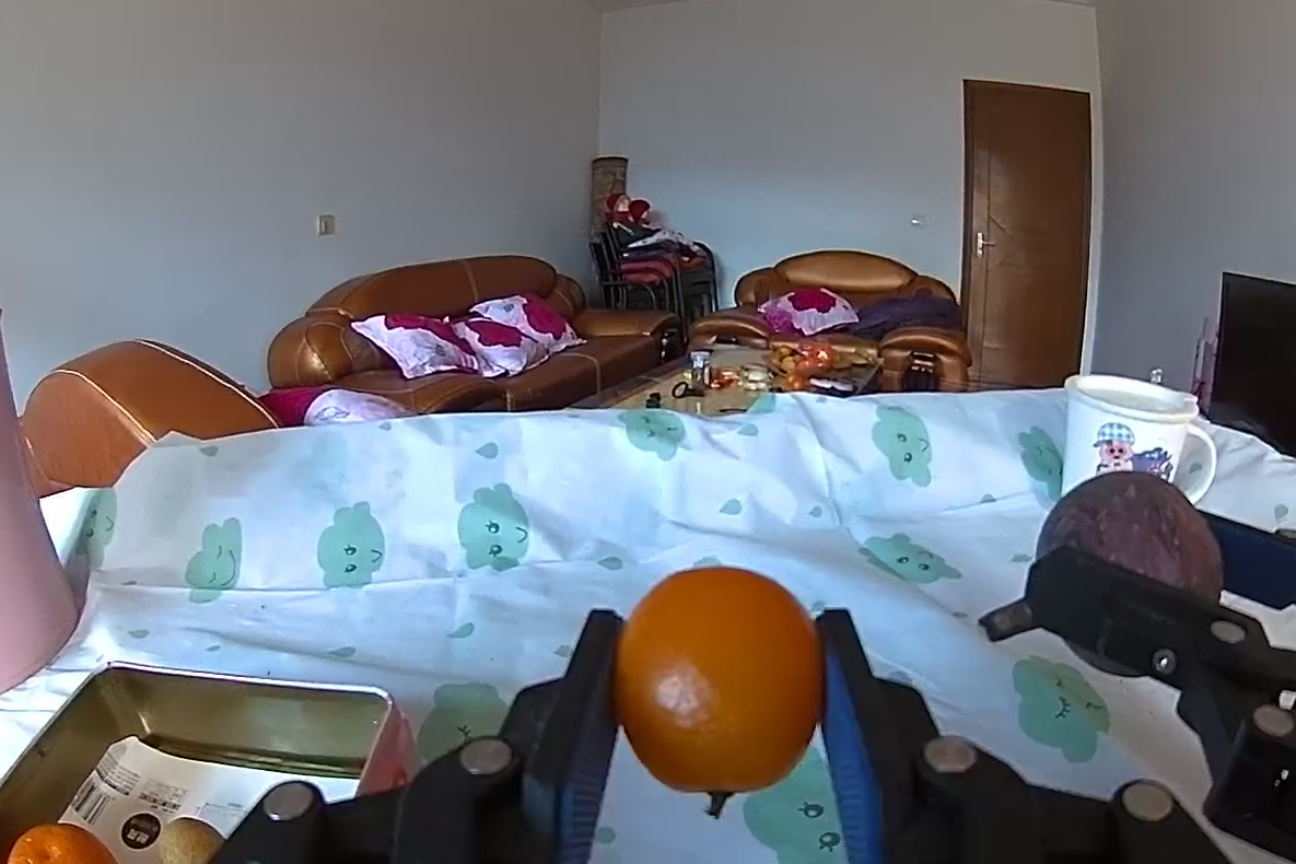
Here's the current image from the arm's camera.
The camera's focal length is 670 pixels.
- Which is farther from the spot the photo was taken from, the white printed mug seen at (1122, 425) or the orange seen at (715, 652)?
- Between the orange seen at (715, 652) and the white printed mug seen at (1122, 425), the one that lies farther from the camera is the white printed mug.
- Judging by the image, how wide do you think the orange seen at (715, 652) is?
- The orange seen at (715, 652) is roughly 3.4 cm across.
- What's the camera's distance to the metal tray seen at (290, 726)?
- The metal tray seen at (290, 726) lies at roughly 19.3 cm from the camera.
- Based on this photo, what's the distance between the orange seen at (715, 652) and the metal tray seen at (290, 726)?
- The Euclidean distance from the orange seen at (715, 652) to the metal tray seen at (290, 726) measures 19.4 cm.
